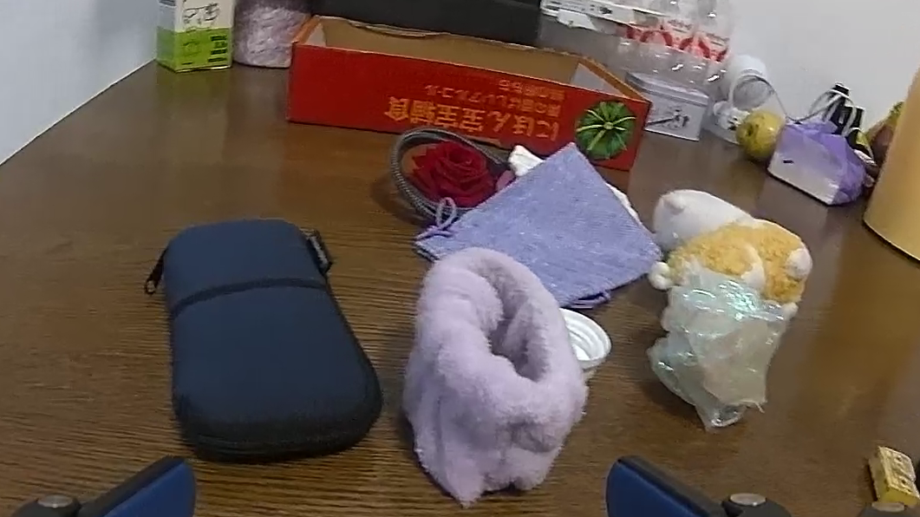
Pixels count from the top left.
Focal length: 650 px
Which side border of the image, right or left, has less space between it and the plush toy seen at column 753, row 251?
right

A list sorted from nearest to farthest from the camera puts the navy pouch before the plush toy. Is that order correct or wrong?
correct

If this shot were printed on clear film and looked at from the front, would the navy pouch appear on the right or left of the plush toy?
left

